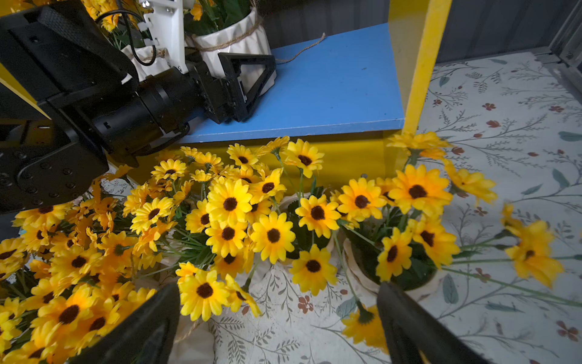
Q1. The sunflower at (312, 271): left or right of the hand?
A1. right

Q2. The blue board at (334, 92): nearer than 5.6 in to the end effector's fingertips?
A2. no

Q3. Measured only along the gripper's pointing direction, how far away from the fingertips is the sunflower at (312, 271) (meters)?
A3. 0.052 m

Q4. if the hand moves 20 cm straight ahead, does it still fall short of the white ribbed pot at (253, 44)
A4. yes

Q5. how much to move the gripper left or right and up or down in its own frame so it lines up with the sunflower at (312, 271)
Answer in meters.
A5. 0.023 m to the right; 0.046 m down

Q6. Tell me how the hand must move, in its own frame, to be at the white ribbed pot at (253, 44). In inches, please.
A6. 1.5 in to the left; 4.5 in up; 9.4 in forward

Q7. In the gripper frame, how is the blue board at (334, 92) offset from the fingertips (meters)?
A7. 0.060 m to the right; 0.065 m up; 0.196 m forward

